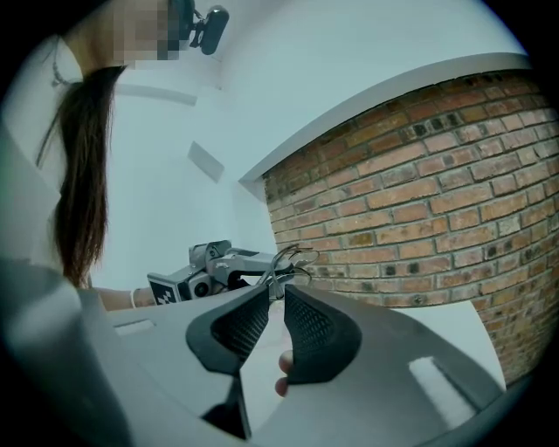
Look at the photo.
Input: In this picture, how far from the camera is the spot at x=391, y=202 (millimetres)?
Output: Roughly 338 mm
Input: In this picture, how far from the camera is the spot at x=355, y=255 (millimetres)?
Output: Roughly 431 mm
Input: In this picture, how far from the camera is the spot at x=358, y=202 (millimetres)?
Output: Roughly 413 mm
